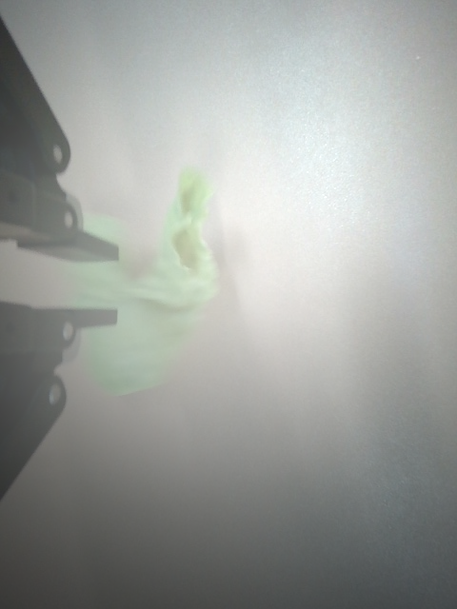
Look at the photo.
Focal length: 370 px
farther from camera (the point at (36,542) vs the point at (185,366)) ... the point at (36,542)
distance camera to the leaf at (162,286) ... 217 millimeters
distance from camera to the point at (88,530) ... 274 millimeters
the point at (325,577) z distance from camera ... 218 millimeters
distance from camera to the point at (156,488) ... 254 millimeters
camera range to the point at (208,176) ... 237 millimeters
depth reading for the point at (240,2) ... 228 millimeters
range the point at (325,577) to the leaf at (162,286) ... 198 millimeters
